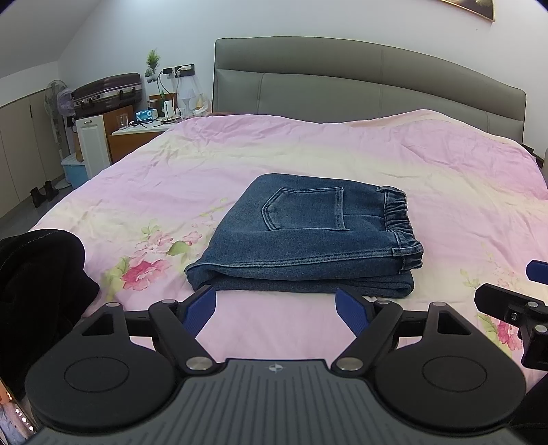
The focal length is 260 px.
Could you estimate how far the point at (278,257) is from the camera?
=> Approx. 0.319m
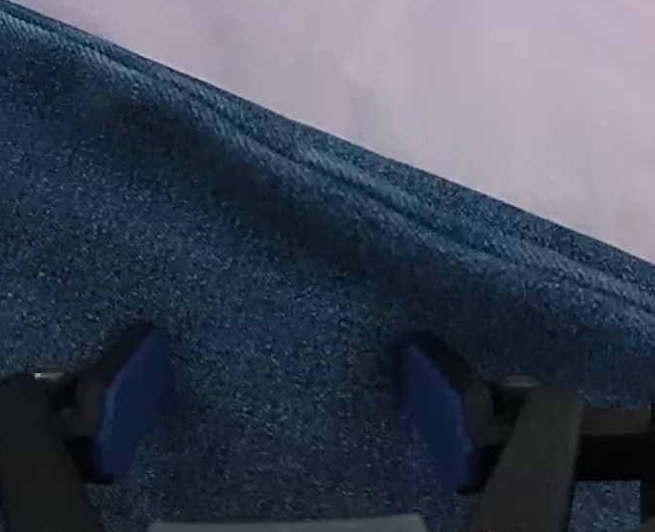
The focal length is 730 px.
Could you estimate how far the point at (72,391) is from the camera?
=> Approx. 0.096m
